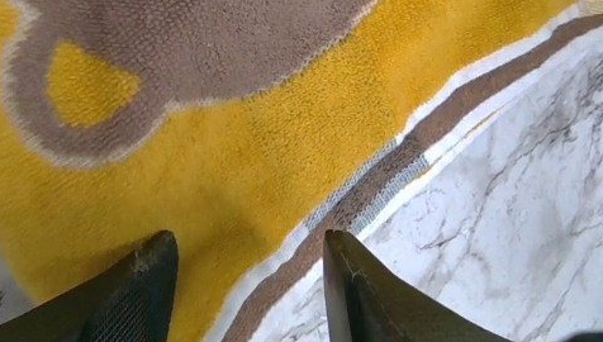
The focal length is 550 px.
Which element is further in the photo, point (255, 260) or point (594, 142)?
point (594, 142)

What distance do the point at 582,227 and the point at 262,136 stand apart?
256mm

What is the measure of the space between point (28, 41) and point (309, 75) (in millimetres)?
80

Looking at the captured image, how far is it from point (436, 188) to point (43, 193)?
16.5cm

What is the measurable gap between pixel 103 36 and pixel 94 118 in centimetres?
2.0

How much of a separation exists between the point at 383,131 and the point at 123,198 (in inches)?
3.60

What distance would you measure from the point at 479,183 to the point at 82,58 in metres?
0.19

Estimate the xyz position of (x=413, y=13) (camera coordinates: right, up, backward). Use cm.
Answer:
(3.7, 5.2, -18.3)

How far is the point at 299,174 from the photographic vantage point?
17.5 cm

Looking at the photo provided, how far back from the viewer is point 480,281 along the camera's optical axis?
0.925 feet

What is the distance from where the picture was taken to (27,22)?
0.12m

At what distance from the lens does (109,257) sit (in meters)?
0.15

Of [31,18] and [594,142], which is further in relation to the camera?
[594,142]

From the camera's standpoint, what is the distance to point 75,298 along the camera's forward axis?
0.09 metres

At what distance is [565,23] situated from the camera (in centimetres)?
23.6

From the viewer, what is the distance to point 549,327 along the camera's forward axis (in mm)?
342

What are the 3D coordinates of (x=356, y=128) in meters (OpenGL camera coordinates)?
(0.018, 0.014, -0.184)

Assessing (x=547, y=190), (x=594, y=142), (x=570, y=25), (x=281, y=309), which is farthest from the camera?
(x=594, y=142)

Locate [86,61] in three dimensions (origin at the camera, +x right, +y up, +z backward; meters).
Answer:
(-0.051, 0.026, -0.128)

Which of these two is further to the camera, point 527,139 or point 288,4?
point 527,139

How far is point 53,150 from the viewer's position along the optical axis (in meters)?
0.13

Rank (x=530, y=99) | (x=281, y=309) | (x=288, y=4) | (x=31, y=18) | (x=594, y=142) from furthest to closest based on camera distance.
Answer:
1. (x=594, y=142)
2. (x=530, y=99)
3. (x=281, y=309)
4. (x=288, y=4)
5. (x=31, y=18)

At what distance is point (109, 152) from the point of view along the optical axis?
138 millimetres
